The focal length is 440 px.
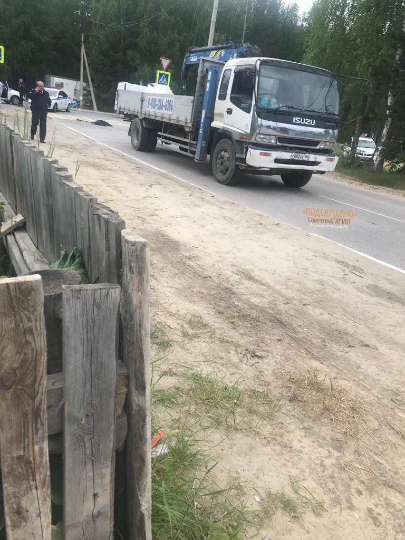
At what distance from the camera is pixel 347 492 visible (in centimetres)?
229

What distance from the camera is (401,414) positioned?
9.65 feet

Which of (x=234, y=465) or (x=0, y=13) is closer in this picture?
(x=234, y=465)

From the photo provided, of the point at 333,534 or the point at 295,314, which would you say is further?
the point at 295,314

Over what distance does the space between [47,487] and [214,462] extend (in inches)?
45.6

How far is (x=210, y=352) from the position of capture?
3.33 metres

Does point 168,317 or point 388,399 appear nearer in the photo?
point 388,399

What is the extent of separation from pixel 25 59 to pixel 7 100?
12904 mm

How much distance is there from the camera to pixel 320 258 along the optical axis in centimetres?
588

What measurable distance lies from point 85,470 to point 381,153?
18402 millimetres

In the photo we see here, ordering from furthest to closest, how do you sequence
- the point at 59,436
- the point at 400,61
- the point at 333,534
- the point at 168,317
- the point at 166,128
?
the point at 400,61 → the point at 166,128 → the point at 168,317 → the point at 333,534 → the point at 59,436

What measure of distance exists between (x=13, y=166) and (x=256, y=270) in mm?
2819

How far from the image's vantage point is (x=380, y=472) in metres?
2.43

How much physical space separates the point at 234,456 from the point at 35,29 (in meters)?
45.8

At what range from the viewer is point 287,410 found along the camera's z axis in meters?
2.81

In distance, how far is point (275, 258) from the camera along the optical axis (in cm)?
558

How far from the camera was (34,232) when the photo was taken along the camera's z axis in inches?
147

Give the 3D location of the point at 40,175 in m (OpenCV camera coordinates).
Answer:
(-1.19, -0.70, 3.23)

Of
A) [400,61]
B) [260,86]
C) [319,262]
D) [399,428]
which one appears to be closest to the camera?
[399,428]

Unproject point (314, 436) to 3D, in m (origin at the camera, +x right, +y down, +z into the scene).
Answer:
(0.67, 1.00, 2.62)

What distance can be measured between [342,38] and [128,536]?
845 inches

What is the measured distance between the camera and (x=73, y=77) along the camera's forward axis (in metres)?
48.1

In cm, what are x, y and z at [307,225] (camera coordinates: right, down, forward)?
(186, -79, 774)
